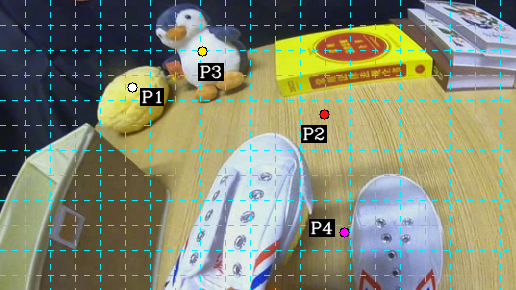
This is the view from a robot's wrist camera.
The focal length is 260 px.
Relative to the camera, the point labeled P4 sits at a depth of 24.9 centimetres.
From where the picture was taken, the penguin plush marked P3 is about 45.6 centimetres away.
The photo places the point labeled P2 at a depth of 37.4 centimetres.
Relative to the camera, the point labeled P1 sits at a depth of 47.3 centimetres.
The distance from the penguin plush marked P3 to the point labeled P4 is 41.3 centimetres.
